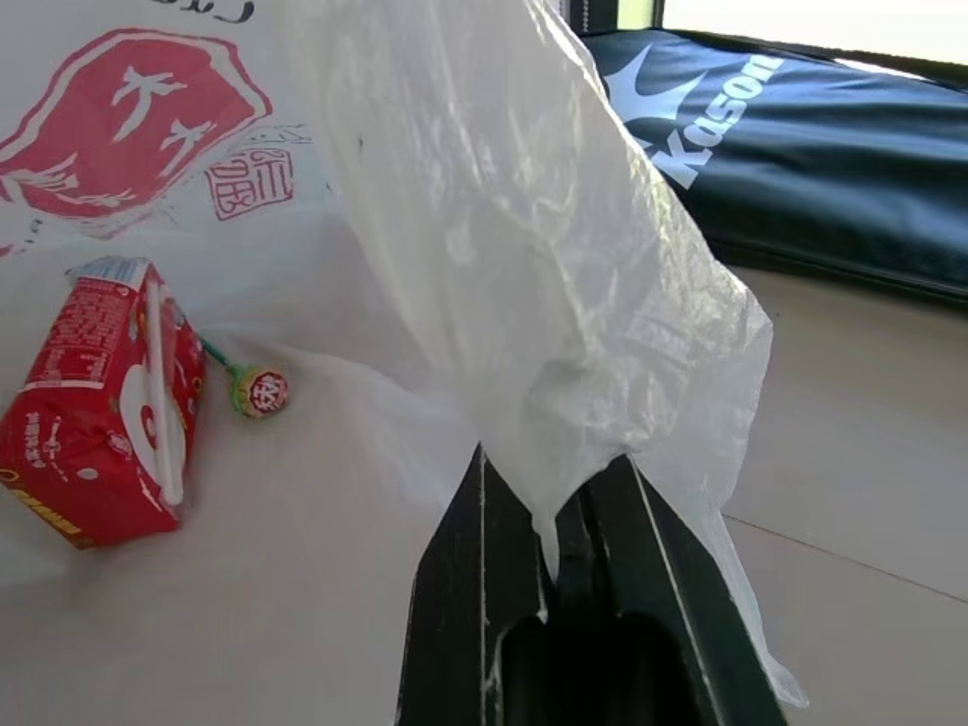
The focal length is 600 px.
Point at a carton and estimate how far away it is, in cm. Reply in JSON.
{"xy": [100, 401], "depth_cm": 19.8}
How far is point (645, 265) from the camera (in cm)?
8.9
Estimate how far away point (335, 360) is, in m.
0.277
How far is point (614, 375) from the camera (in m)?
0.074
